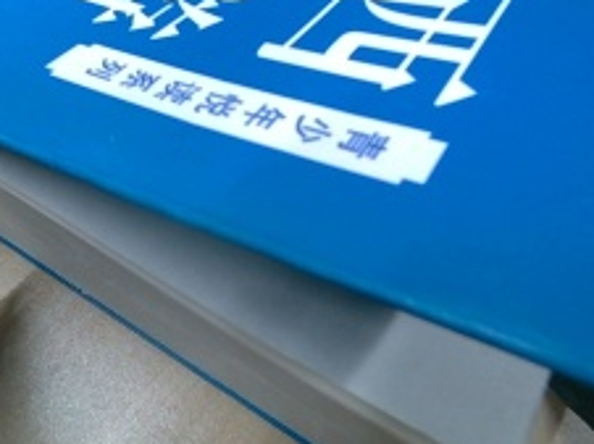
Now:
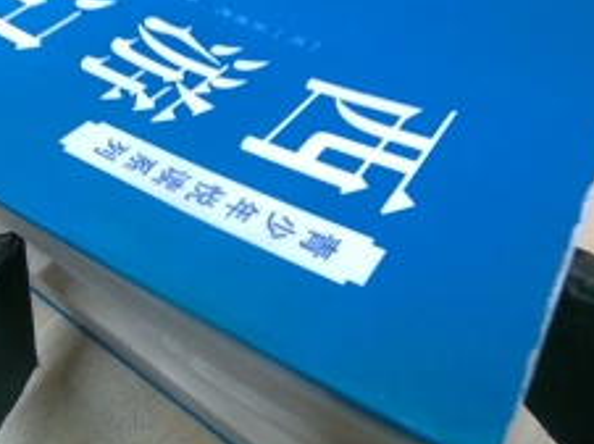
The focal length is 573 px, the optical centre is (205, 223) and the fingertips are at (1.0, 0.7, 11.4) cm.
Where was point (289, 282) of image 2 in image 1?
[328, 186]
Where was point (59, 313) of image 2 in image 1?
[61, 284]
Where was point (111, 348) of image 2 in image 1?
[124, 317]
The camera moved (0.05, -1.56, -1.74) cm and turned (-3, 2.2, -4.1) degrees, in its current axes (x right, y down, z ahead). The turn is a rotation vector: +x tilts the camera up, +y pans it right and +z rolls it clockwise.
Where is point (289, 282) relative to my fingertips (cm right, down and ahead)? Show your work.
Same point in image 1: (328, 186)
Lens distortion: small
With the camera's turn undone = (328, 186) rotated by (3, -2.2, 4.1) degrees = (309, 164)
Disparity in y = 164 − 282 = -118 px
Pixels from centre = 164 − 223 = -59 px
Depth = (focal length × move down − pixels from centre × move ahead) / disparity = (573 × (-1.56) − (-59) × (-1.74)) / (-118) = (-893.88 − 102.66) / (-118) = -996.54 / (-118) = 8.4 cm
Right of the camera = (x − centre x) × depth / focal length = (289 − 205) × 8.4 / 573 = 1.2 cm
Down from the camera = (y − centre y) × depth / focal length = (282 − 223) × 8.4 / 573 = 0.9 cm
Offset = (right, down, depth) − fingertips = (1.2, 0.9, 8.4) − (1.0, 0.7, 11.4) = (0.2, 0.2, -3.0) cm
Between the fingers? maybe
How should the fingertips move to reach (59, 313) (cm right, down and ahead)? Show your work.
Same point in image 1: (61, 284)
Lens distortion: small
With the camera's turn undone = (61, 284) rotated by (3, -2.2, 4.1) degrees = (35, 243)
Disparity in y = 243 − 313 = -70 px
Pixels from centre = 243 − 223 = 20 px
Depth = (focal length × move down − pixels from centre × move ahead) / disparity = (573 × (-1.56) − 20 × (-1.74)) / (-70) = (-893.88 − (-34.8)) / (-70) = -859.08 / (-70) = 12.3 cm
Right of the camera = (x − centre x) × depth / focal length = (59 − 205) × 12.3 / 573 = -3.1 cm
Down from the camera = (y − centre y) × depth / focal length = (313 − 223) × 12.3 / 573 = 1.9 cm
Offset = (right, down, depth) − fingertips = (-3.1, 1.9, 12.3) − (1.0, 0.7, 11.4) = (-4.1, 1.2, 0.9) cm
Between the fingers? maybe
